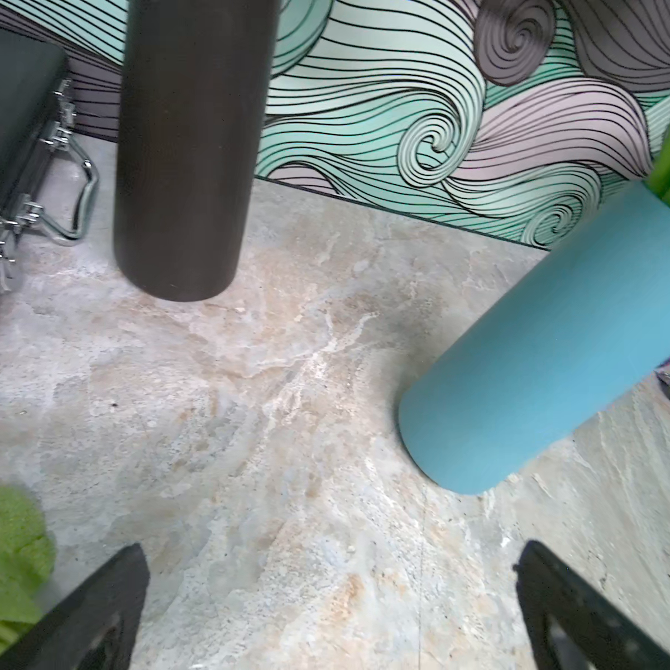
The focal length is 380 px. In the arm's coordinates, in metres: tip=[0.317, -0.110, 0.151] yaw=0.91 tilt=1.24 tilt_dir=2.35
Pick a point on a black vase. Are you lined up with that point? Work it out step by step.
Black vase: at (199, 45)
Spot straight below the gripper: (231, 638)
Error right in the picture ≈ -0.085 m
Error up in the picture ≈ 0.215 m
Picture right, in the arm's axes = (cos(yaw), sin(yaw)) = (cos(0.91), sin(0.91)) = (0.614, 0.790)
Picture up, in the arm's axes = (-sin(yaw), cos(yaw)) = (-0.790, 0.614)
Move = error right × picture right + error up × picture up = -0.085 × (0.614, 0.790) + 0.215 × (-0.790, 0.614) = (-0.222, 0.065) m
New position = tip + move = (0.317, -0.110) + (-0.222, 0.065) = (0.095, -0.045) m
Length of the move = √((-0.222)² + 0.065²) = 0.231 m
Lined up (within 0.02 m)? 0.231 ≥ 0.02, so no
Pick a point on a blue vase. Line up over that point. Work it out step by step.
Blue vase: at (637, 280)
Spot straight below the gripper: (231, 638)
Error right in the picture ≈ 0.142 m
Error up in the picture ≈ 0.114 m
Picture right, in the arm's axes = (cos(yaw), sin(yaw)) = (cos(0.91), sin(0.91)) = (0.614, 0.790)
Picture up, in the arm's axes = (-sin(yaw), cos(yaw)) = (-0.790, 0.614)
Move = error right × picture right + error up × picture up = 0.142 × (0.614, 0.790) + 0.114 × (-0.790, 0.614) = (-0.003, 0.182) m
New position = tip + move = (0.317, -0.110) + (-0.003, 0.182) = (0.314, 0.072) m
Length of the move = √((-0.003)² + 0.182²) = 0.182 m
Lined up before moving (within 0.02 m)? 0.182 ≥ 0.02, so no
